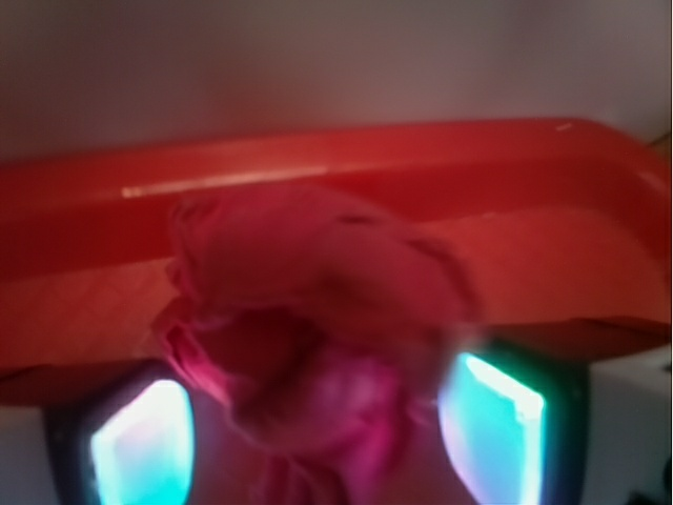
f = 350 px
need distance the surface at (431, 175) to the surface at (409, 96)
Use m.
=> 0.018 m
Next, the distance between the surface at (491, 297) and the surface at (52, 203). Use m.
=> 0.103 m
distance camera the surface at (300, 153)
Use m.
=> 0.074 m
The surface at (52, 203) — depth? Use m.
=> 0.065 m
Q: distance between the surface at (300, 153) and the surface at (342, 100)? Use m.
=> 0.014 m
Please verify whether the lens is less than 0.041 m from the surface at (431, 175).
=> No
Depth of the surface at (491, 297) from the viewer? Use m.
=> 0.089 m
